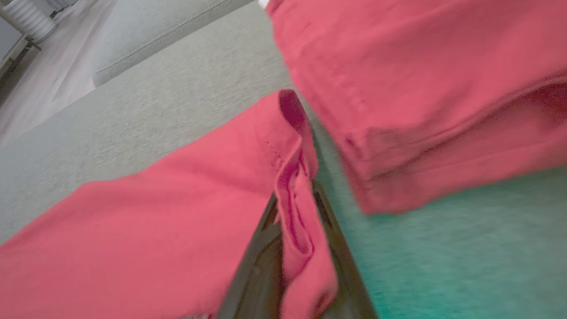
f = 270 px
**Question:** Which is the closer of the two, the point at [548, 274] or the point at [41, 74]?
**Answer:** the point at [548, 274]

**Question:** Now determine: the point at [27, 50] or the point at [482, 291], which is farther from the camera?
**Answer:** the point at [27, 50]

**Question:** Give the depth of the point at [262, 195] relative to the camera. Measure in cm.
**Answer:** approximately 12.5 centimetres

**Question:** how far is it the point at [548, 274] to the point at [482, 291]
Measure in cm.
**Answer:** approximately 2.3 centimetres

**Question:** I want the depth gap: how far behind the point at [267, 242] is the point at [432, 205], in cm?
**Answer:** approximately 3.3 centimetres

